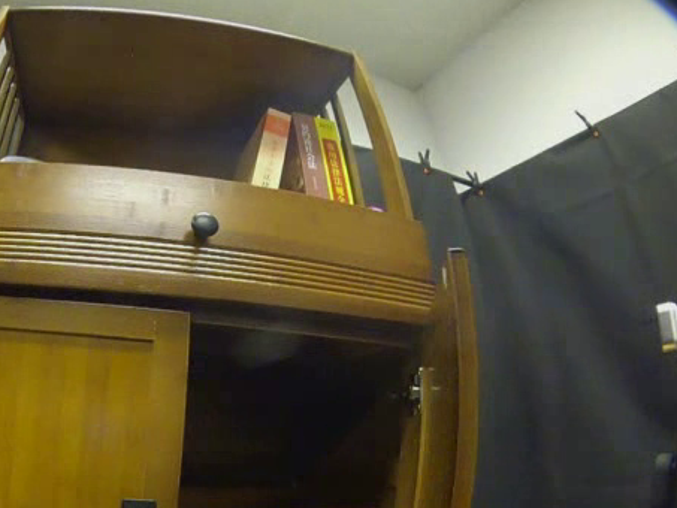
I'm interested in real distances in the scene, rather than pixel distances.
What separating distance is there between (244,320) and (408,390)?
0.210m

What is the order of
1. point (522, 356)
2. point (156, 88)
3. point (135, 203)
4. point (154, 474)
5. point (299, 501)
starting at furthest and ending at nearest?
point (522, 356)
point (156, 88)
point (299, 501)
point (135, 203)
point (154, 474)

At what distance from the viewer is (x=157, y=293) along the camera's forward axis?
0.409 m

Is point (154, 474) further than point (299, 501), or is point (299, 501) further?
point (299, 501)

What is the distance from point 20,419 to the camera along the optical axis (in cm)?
31.0

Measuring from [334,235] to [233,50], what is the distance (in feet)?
1.645

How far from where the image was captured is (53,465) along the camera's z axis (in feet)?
1.014

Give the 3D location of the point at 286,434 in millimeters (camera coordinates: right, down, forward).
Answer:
(-78, 348, 773)

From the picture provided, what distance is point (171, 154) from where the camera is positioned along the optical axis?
94.9 cm

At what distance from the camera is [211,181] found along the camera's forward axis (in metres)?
0.496

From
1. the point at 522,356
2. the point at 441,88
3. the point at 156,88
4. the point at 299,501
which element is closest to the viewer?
the point at 299,501

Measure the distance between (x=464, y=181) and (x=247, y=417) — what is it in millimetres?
1146

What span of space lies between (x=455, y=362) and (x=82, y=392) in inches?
14.31

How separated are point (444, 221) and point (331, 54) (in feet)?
2.323

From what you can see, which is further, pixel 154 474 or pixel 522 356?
pixel 522 356

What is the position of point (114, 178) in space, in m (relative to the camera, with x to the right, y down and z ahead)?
(-0.216, -0.095, 0.445)

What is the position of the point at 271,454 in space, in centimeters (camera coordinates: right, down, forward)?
(-9.8, 38.5, 75.1)

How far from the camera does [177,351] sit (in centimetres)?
40.7

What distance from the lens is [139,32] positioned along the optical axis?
721 millimetres

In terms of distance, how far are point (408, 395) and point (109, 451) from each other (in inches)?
13.05

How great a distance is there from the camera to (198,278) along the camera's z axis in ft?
1.426

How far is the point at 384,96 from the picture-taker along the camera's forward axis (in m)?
2.046

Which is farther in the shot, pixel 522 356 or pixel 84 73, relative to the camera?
pixel 522 356
